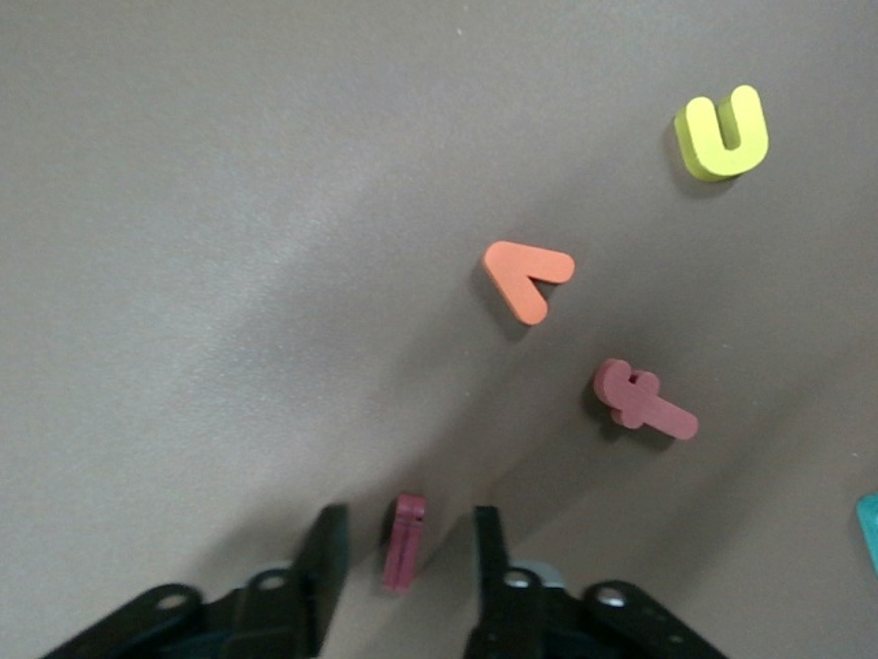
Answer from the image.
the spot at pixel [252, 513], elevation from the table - 0.0 inches
